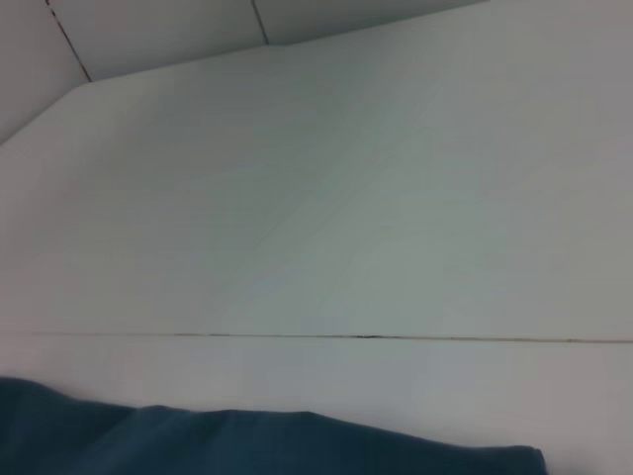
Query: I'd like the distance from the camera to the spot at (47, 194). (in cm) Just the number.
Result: 72.1
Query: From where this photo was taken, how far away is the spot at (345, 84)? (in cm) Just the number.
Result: 70.5
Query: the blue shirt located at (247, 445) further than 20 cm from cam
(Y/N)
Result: Y.
